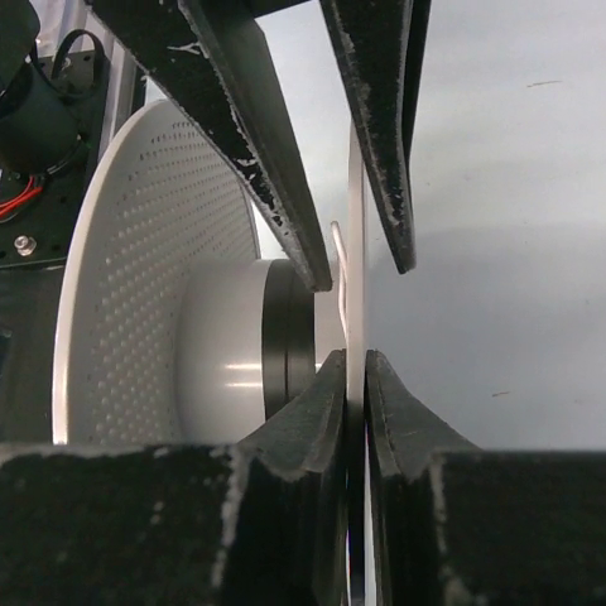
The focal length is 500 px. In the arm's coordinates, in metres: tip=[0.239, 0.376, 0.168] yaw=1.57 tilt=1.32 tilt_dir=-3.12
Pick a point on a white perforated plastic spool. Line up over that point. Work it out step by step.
White perforated plastic spool: pixel (167, 208)
Where the gripper would land: (357, 362)
Offset right in the image ≈ -0.060 m
Offset up in the image ≈ 0.047 m
Image right, in the arm's axes = (cos(yaw), sin(yaw)) = (cos(1.57), sin(1.57)) = (0.001, 1.000)
Image up, in the arm's axes = (-sin(yaw), cos(yaw)) = (-1.000, 0.001)
Move = offset right × image right + offset up × image up = -0.060 × (0.001, 1.000) + 0.047 × (-1.000, 0.001) = (-0.047, -0.060) m
Goal = tip + move = (0.239, 0.376) + (-0.047, -0.060) = (0.192, 0.316) m
Distance to move = √((-0.047)² + (-0.060)²) = 0.076 m
Already lined up (within 0.02 m)? 0.076 ≥ 0.02, so no
